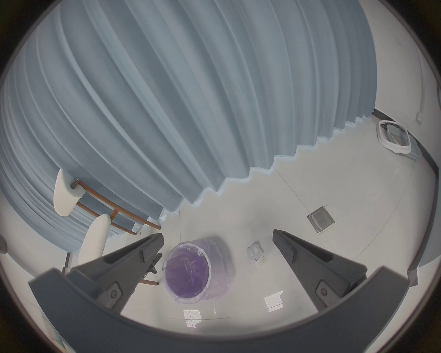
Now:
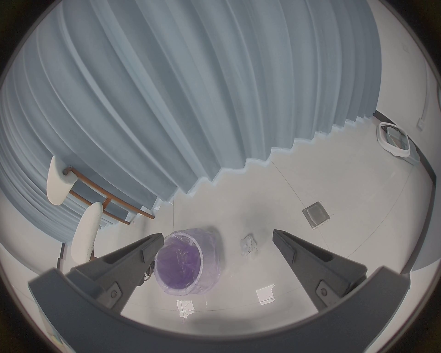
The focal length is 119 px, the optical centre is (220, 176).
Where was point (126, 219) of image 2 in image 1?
[132, 230]
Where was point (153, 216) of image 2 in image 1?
[159, 227]
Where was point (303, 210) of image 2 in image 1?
[308, 216]
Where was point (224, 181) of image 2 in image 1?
[229, 190]
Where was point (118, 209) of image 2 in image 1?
[125, 220]
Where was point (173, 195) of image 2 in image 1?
[178, 206]
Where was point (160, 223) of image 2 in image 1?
[167, 234]
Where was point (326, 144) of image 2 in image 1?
[327, 148]
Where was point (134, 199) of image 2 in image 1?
[141, 210]
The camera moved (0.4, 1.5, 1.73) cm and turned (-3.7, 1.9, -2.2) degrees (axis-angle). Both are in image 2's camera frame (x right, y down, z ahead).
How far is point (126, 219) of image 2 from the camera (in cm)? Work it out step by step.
Same point in image 1: (132, 230)
Lens distortion: too large to triangulate
Depth by eye ≈ 92.3 cm
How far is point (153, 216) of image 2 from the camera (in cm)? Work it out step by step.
Same point in image 1: (159, 227)
Lens distortion: too large to triangulate
Depth by eye ≈ 84.7 cm
